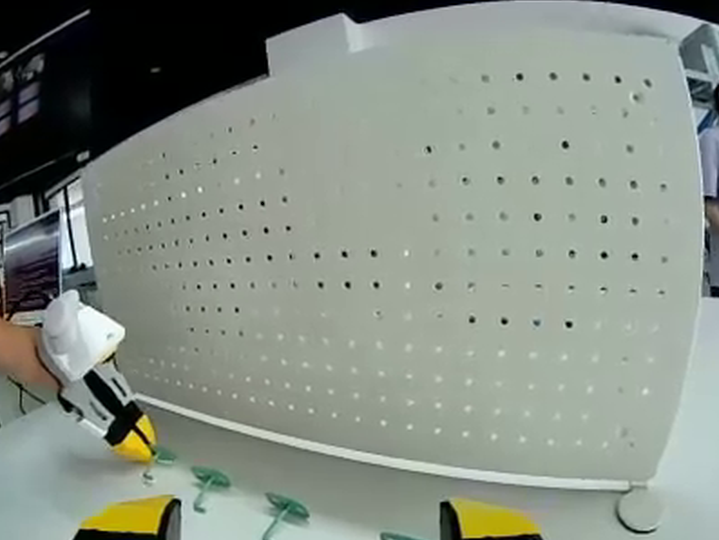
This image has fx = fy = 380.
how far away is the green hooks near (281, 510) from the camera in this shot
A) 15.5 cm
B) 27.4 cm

B

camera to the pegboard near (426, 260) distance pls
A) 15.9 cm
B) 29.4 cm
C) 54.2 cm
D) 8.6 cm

B

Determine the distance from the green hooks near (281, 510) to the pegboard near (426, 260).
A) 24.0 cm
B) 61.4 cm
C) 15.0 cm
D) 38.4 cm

A

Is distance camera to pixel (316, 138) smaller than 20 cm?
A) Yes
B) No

B

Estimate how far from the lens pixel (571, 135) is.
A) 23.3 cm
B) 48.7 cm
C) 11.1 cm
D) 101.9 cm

A

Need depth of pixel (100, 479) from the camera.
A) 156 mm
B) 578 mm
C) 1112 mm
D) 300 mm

D

